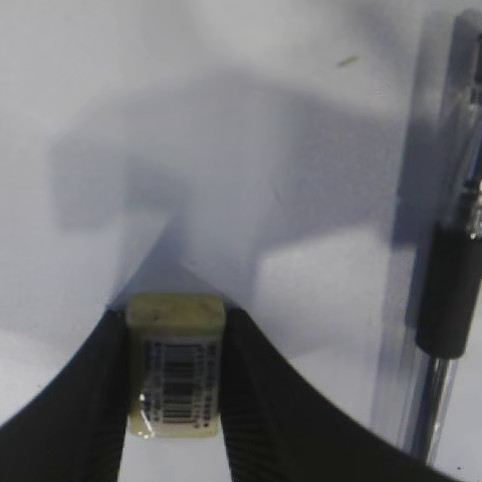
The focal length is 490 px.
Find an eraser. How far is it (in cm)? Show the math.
Pixel: (175, 364)
Opposite edges: (175, 292), (175, 437)
Span in pixels = 437 - 292 = 145 px
Actual span ~ 3.4 cm
Distance = focal length * actual span / span in pixels = 490 * 3.4 / 145 = 11.5 cm
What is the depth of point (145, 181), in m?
0.104
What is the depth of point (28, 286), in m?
0.115
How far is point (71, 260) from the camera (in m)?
0.112
